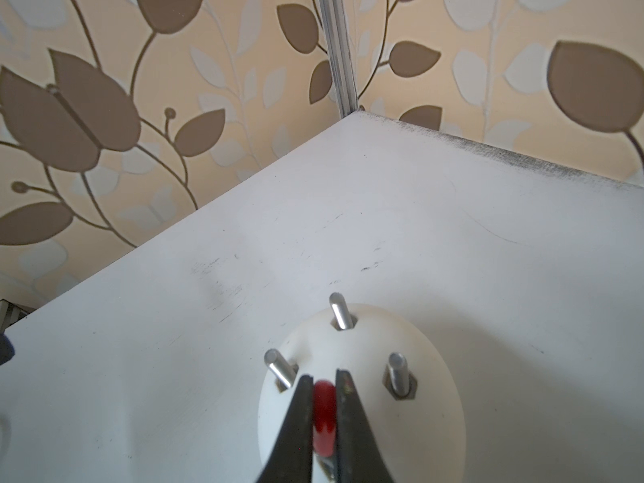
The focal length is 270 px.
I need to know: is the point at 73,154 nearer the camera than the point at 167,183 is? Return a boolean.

True

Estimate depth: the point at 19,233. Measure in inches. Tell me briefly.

The camera is 16.4 inches from the point at 19,233.

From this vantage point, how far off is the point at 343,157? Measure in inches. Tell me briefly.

Approximately 18.7 inches.

